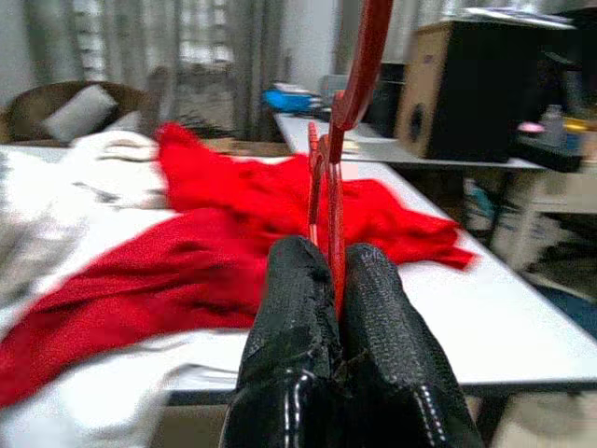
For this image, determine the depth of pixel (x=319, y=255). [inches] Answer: It's 3.2 in away.
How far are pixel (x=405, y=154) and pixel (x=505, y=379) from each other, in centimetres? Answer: My estimate is 78.9 cm.
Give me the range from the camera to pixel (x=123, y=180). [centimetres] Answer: 41.6 cm or so.
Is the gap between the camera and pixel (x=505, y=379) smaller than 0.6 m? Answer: Yes.
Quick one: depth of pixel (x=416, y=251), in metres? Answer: Pixel (x=416, y=251) sits about 0.461 m away.
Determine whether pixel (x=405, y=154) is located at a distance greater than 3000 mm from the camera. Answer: No.
